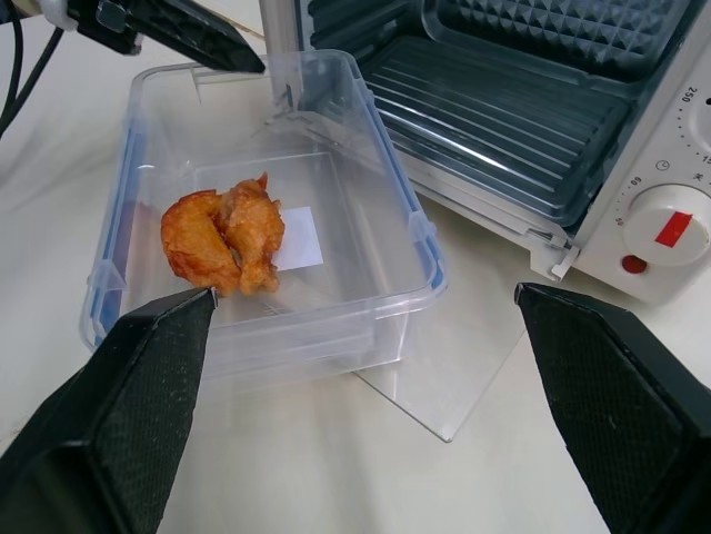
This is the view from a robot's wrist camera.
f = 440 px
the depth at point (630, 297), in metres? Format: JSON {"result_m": 0.251}
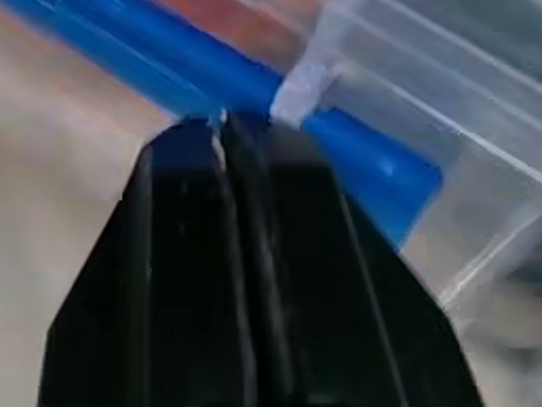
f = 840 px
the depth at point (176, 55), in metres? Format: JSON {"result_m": 0.107}
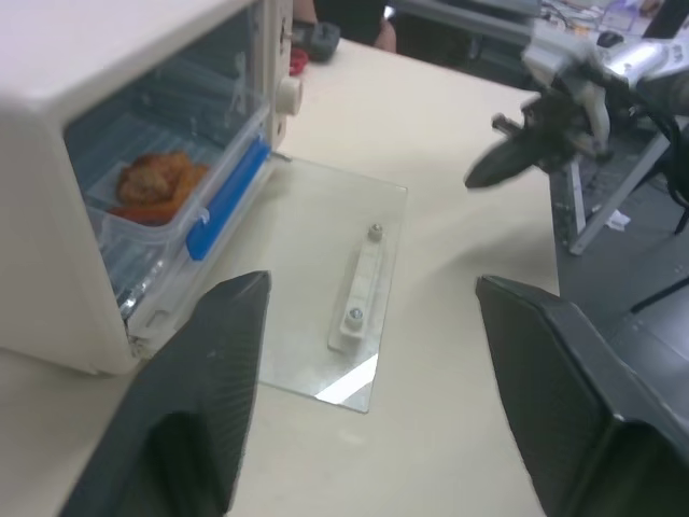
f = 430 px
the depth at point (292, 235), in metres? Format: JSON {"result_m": 0.349}
